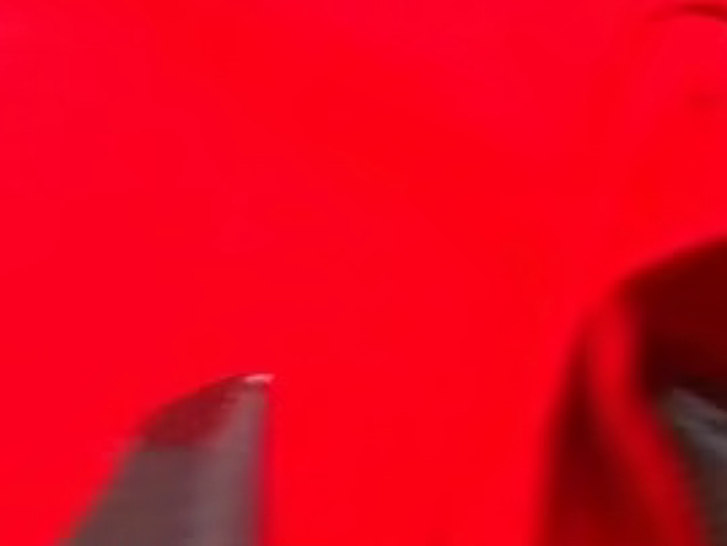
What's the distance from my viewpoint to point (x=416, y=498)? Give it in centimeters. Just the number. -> 9.2
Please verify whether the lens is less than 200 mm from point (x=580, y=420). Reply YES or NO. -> YES.
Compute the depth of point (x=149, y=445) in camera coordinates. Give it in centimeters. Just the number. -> 7.7
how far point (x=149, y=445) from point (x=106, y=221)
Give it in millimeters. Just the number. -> 46
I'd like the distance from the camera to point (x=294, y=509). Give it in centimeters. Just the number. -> 9.2
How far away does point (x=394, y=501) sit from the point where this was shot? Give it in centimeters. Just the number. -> 9.3
